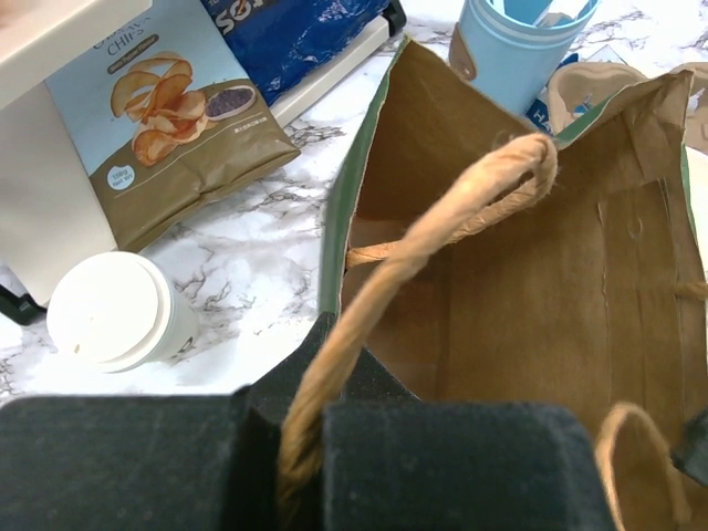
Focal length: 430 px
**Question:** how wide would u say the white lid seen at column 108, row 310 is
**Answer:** 8.6 centimetres

